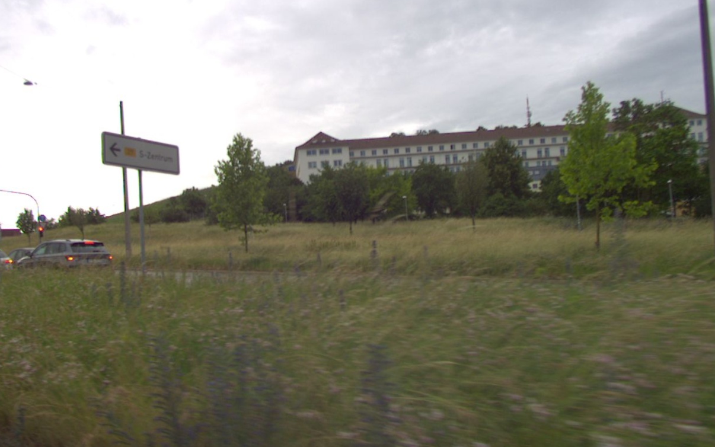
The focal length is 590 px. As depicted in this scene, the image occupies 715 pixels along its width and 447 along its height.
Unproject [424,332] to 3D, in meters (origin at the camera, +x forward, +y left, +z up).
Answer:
(6.03, -0.65, -1.07)

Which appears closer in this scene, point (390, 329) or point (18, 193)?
point (390, 329)

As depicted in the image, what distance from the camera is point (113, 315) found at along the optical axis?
22.9ft

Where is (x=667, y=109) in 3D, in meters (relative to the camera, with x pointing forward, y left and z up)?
(57.14, -27.50, 9.89)

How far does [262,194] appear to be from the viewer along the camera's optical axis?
121ft

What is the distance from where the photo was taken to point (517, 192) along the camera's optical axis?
272 feet

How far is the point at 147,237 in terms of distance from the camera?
68960mm

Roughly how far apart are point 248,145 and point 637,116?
1541 inches

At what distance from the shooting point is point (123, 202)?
125 ft

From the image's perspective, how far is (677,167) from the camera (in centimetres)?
5473

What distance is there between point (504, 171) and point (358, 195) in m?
35.0

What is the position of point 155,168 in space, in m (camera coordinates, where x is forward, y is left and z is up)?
(11.48, 4.04, 1.08)

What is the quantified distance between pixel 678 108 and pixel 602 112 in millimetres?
38164

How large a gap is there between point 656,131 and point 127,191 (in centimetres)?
4528

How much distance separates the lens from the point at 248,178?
37.3 m

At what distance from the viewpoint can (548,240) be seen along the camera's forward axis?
2994 cm

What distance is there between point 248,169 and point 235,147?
83.0 inches

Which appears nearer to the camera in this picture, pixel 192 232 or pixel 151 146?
pixel 151 146

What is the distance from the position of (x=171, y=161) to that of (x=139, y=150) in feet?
2.66

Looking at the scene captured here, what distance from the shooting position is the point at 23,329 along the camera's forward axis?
6887 millimetres

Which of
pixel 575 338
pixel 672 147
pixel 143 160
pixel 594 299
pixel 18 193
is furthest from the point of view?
pixel 672 147

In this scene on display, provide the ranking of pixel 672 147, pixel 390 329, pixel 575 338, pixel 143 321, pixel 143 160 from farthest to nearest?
pixel 672 147
pixel 143 160
pixel 143 321
pixel 390 329
pixel 575 338

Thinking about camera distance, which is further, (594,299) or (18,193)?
(18,193)
